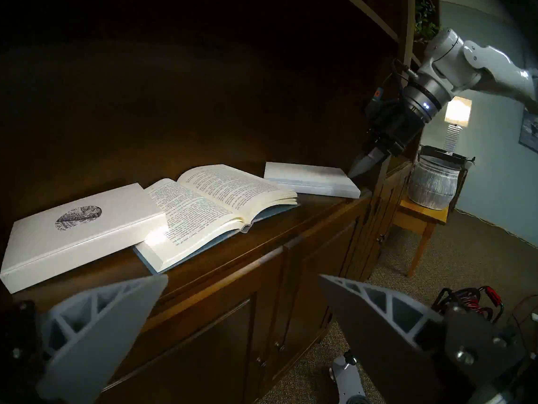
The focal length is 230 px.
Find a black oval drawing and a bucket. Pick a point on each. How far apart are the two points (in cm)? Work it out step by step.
Black oval drawing: pixel (84, 214), depth ≈ 34.2 cm
Bucket: pixel (433, 181), depth ≈ 117.4 cm
Offset across the image ≈ 137.0 cm
Depth offset = 117.4 - 34.2 = 83.2 cm
Straight-line distance = √(offset across the image² + depth offset²) = √(137.0² + 83.2²) = 160.3 cm
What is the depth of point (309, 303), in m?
0.608
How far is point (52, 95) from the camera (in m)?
0.311
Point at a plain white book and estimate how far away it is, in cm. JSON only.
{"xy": [61, 238], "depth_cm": 28.5}
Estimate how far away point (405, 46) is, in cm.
44.6
